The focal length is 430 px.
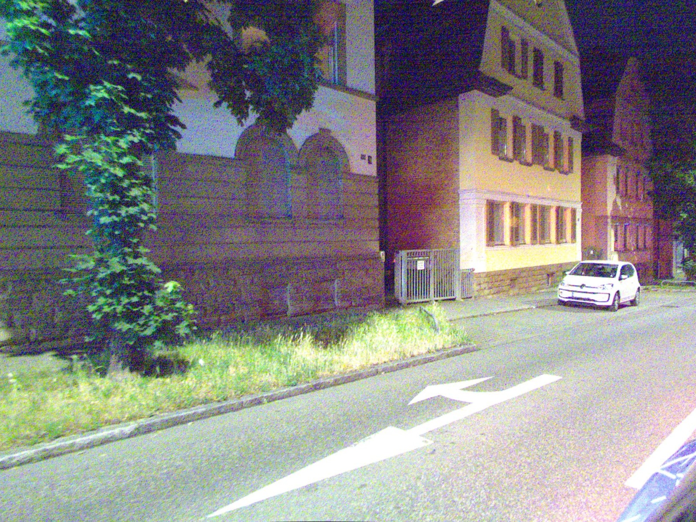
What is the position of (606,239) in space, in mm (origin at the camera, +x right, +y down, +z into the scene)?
(13698, -1141, 23857)

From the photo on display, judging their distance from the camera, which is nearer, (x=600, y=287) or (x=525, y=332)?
(x=525, y=332)

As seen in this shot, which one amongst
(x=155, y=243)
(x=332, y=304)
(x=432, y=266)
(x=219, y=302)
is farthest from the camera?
(x=432, y=266)

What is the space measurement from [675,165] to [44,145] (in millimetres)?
27705

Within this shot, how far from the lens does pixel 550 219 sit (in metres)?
19.3

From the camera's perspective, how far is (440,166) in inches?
611

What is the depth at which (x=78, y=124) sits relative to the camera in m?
4.10

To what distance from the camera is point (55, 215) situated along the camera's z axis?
6.25 meters

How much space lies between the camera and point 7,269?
233 inches

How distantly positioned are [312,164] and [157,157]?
3.60 m

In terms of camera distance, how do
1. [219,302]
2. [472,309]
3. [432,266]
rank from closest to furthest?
[219,302]
[472,309]
[432,266]

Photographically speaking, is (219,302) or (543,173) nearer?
(219,302)

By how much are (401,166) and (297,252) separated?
28.2 ft

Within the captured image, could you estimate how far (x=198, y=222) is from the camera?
25.8 feet

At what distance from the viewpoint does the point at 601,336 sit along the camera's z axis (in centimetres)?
887

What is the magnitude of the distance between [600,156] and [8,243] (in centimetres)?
2608

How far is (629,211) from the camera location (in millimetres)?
25796

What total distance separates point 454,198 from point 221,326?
9.88 metres

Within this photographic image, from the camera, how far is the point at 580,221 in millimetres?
20748

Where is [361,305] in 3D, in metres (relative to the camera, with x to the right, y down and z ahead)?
(0.32, 1.07, 10.86)

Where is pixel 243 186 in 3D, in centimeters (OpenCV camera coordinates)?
(-208, -143, 848)

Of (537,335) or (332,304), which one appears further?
(332,304)

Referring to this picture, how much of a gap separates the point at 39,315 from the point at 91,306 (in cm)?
262
